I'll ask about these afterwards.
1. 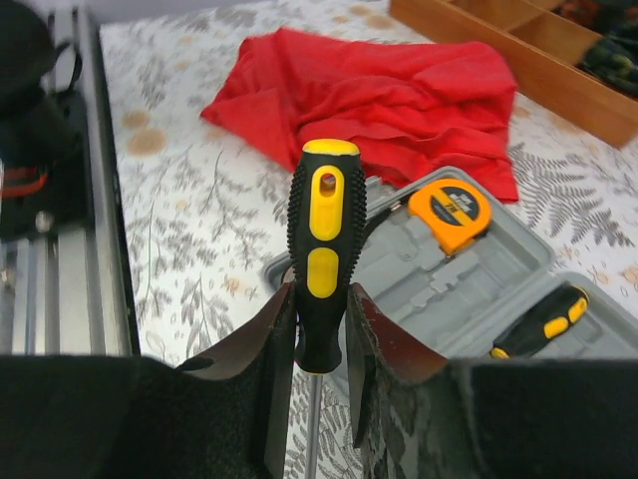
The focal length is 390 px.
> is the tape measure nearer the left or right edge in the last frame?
Right
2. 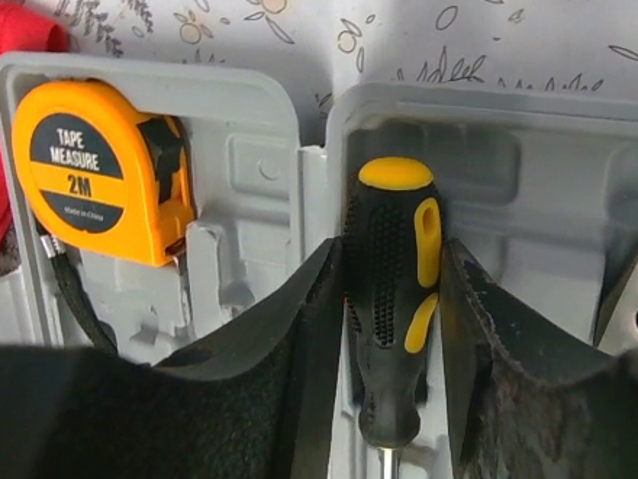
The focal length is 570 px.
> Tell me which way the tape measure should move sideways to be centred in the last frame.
Right
